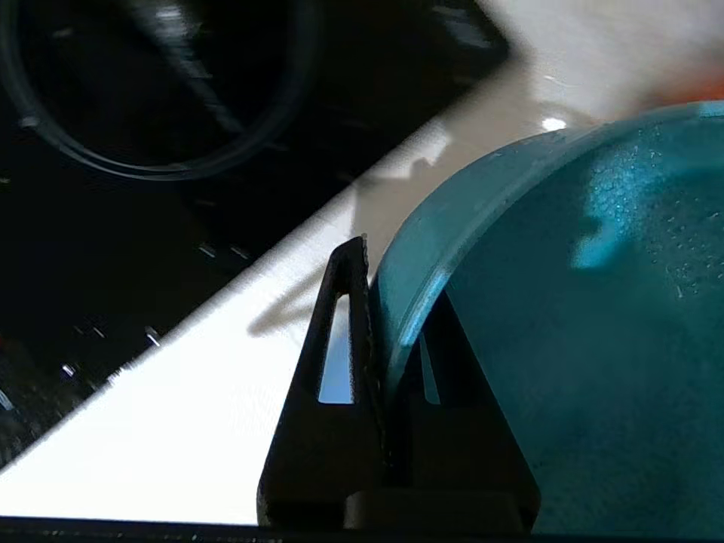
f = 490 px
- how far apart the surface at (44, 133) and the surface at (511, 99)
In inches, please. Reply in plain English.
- Going straight from the surface at (44, 133) to the surface at (511, 99) covers 12 inches.
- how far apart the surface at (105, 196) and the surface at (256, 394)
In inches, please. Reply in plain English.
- Going straight from the surface at (105, 196) to the surface at (256, 394) covers 6 inches.
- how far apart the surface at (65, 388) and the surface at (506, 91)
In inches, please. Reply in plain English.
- Going straight from the surface at (65, 388) to the surface at (506, 91) covers 13 inches.
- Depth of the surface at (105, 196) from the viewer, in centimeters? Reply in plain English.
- Measured from the camera, the surface at (105, 196) is 29 centimeters away.
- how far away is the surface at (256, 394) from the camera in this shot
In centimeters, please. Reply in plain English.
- The surface at (256, 394) lies at roughly 30 centimeters from the camera.
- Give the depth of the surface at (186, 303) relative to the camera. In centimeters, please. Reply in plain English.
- The depth of the surface at (186, 303) is 30 centimeters.
